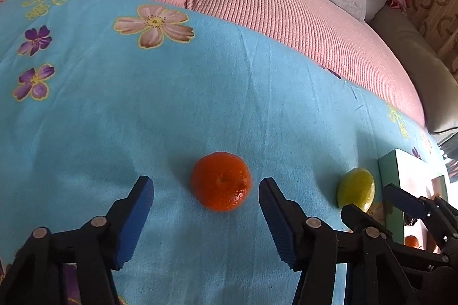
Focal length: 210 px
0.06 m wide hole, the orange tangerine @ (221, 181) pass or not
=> yes
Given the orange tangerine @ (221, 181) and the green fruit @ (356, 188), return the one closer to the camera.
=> orange tangerine
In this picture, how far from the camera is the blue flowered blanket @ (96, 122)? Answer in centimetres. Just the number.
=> 14
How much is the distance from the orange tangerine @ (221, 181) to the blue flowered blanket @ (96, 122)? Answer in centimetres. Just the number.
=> 10
